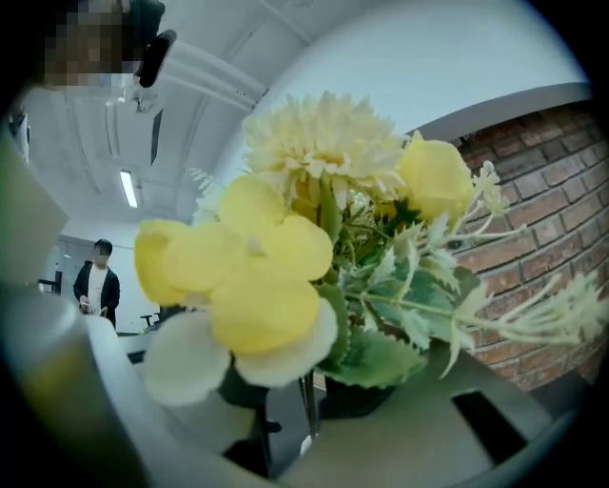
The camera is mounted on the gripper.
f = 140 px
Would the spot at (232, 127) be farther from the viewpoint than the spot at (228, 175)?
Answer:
Yes.
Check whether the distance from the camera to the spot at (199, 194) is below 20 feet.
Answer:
Yes.
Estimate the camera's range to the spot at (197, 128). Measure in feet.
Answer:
4.3 feet.
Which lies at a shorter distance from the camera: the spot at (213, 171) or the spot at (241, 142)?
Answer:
The spot at (241, 142).
